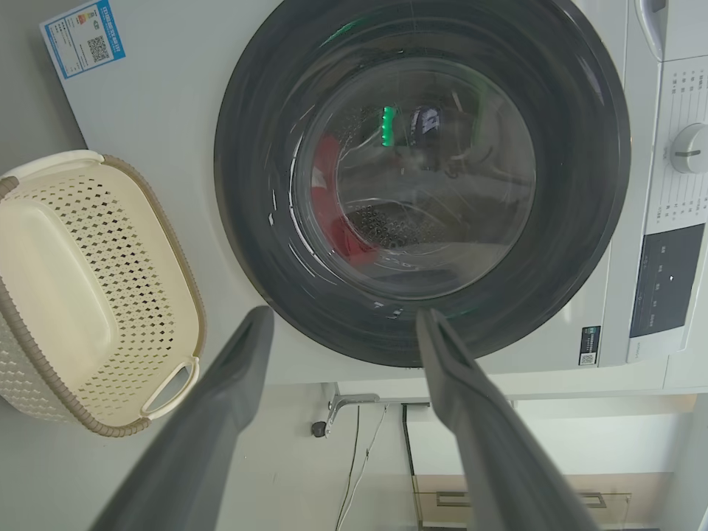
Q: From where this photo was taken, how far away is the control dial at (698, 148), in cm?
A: Looks like 34.7 cm.
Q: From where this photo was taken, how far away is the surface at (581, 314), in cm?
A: Looks like 46.6 cm.
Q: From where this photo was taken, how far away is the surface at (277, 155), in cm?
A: Looks like 45.5 cm.
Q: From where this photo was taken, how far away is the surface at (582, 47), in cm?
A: Looks like 32.5 cm.
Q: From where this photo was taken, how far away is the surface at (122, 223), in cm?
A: Looks like 44.4 cm.
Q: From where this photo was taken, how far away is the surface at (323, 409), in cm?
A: Looks like 141.3 cm.
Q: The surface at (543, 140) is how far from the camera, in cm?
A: 39.5 cm or so.
